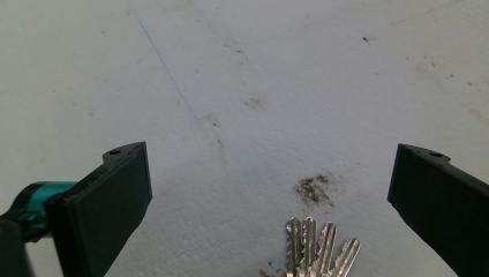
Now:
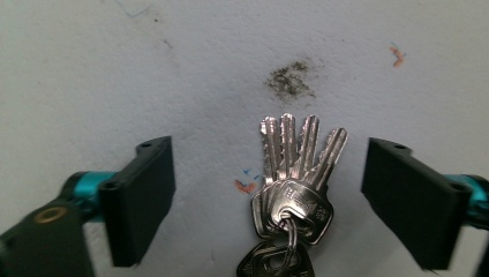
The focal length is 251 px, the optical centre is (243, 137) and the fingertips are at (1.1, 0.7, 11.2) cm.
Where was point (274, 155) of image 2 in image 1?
[296, 252]
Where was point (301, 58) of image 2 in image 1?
[324, 172]
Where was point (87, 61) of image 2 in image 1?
[156, 147]
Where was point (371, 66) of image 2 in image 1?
[382, 188]
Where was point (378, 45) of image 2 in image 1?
[387, 171]
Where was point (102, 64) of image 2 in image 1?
[167, 150]
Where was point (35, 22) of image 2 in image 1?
[125, 111]
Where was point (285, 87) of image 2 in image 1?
[309, 194]
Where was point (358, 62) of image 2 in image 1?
[370, 183]
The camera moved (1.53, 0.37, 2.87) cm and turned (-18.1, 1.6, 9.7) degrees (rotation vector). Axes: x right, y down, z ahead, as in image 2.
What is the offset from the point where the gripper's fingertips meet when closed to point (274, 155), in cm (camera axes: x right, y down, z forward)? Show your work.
Match in image 1: (296, 252)
Lens distortion: small
Corrected for the turn = (296, 252) rotated by (18.1, -1.6, -9.7) degrees = (295, 157)
Disparity in x = 295 - 274 = 21 px
Pixels from centre = 295 - 243 = 52 px
Depth = (focal length * move right - pixels from centre * move ahead) / disparity = (251 * 1.53 - 52 * 2.87) / 21 = (384.03 - 149.24) / 21 = 234.79 / 21 = 11.2 cm
Right of the camera = (x - centre x) * depth / focal length = (274 - 243) * 11.2 / 251 = 1.4 cm
Down from the camera = (y - centre y) * depth / focal length = (155 - 137) * 11.2 / 251 = 0.8 cm
From the fingertips = (right, down, depth) - fingertips = (1.4, 0.8, 11.2) - (1.1, 0.7, 11.2) = (0.3, 0.1, 0.0) cm
Would the fingertips close on that exact spot? yes
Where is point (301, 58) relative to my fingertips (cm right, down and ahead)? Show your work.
Match in image 1: (324, 172)
Lens distortion: small
Corrected for the turn = (324, 172) rotated by (18.1, -1.6, -9.7) degrees = (315, 79)
Disparity in y = 79 - 58 = 21 px
Pixels from centre = 79 - 137 = -58 px
Depth = (focal length * move down - pixels from centre * move ahead) / disparity = (251 * 0.37 - (-58) * 2.87) / 21 = (92.87 - (-166.46)) / 21 = 259.33 / 21 = 12.3 cm
Right of the camera = (x - centre x) * depth / focal length = (301 - 243) * 12.3 / 251 = 2.8 cm
Down from the camera = (y - centre y) * depth / focal length = (58 - 137) * 12.3 / 251 = -3.9 cm
From the fingertips = (right, down, depth) - fingertips = (2.8, -3.9, 12.3) - (1.1, 0.7, 11.2) = (1.7, -4.6, 1.1) cm
Would the fingertips close on that exact spot? no
